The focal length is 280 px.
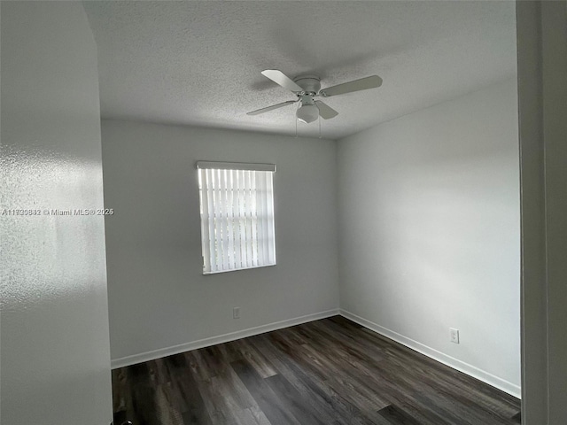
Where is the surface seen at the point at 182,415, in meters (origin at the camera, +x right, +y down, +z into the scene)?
(-0.76, 1.54, 2.10)

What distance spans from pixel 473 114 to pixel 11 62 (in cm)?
291

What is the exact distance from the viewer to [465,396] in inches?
86.9

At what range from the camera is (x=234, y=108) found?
8.46ft

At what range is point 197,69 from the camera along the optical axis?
6.03 ft

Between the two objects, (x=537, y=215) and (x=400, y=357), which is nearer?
(x=537, y=215)

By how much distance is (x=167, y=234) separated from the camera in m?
3.01

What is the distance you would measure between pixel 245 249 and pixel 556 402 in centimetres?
318

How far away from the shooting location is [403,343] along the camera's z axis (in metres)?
3.06

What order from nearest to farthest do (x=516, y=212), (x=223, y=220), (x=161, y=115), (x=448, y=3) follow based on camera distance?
(x=448, y=3), (x=516, y=212), (x=161, y=115), (x=223, y=220)

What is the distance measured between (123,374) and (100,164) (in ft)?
7.90

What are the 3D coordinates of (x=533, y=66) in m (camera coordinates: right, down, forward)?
(0.32, -0.19, 0.35)

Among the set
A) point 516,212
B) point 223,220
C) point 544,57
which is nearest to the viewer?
point 544,57

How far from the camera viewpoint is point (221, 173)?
3258 millimetres

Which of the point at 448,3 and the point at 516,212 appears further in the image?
the point at 516,212

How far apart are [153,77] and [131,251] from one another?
5.77 ft

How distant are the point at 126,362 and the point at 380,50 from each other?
3.52 meters

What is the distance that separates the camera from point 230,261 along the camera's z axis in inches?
131

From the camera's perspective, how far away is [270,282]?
11.7 ft

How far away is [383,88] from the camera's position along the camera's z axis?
223 centimetres

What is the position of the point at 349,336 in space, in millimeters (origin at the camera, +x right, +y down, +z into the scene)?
(794, 1486, 3320)

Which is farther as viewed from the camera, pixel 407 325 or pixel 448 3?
pixel 407 325

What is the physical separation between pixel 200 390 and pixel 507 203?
9.74 feet
